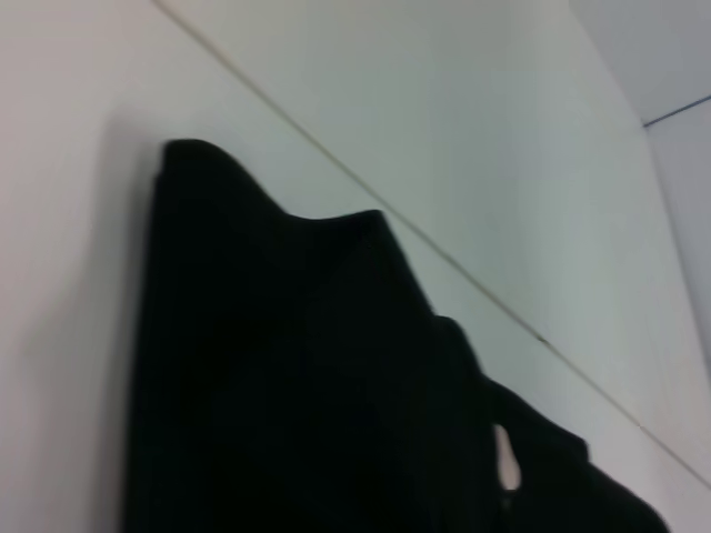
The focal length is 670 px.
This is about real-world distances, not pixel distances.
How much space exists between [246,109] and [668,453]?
48.8 centimetres

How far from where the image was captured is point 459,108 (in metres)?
0.448

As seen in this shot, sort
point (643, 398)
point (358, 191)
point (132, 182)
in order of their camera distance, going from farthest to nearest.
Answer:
point (643, 398), point (358, 191), point (132, 182)

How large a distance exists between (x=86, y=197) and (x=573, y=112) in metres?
0.600

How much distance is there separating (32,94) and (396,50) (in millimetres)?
249

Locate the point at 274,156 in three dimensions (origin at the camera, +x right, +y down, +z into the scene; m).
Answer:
(-0.029, -0.046, 0.272)

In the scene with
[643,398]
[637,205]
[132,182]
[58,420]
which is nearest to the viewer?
[58,420]

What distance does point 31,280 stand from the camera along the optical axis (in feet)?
0.568

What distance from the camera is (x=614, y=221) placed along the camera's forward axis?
68.5 centimetres

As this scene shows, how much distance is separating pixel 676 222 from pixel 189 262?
2.855 feet

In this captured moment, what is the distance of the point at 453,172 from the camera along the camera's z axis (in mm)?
408

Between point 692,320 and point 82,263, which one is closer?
point 82,263

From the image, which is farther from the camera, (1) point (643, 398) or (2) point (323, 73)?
(1) point (643, 398)

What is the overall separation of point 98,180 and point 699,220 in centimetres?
88.9

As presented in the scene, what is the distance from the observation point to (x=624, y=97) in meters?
0.954

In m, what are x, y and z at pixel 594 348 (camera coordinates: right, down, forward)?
(0.185, 0.058, 0.510)

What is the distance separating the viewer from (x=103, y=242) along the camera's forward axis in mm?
194

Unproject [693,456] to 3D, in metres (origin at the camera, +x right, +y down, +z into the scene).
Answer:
(0.321, 0.173, 0.634)

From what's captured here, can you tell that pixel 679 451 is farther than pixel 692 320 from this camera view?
No

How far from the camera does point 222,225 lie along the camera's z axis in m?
0.217

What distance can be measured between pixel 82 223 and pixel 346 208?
0.437 feet

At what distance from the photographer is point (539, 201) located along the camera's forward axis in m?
0.519

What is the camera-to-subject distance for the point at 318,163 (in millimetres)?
295
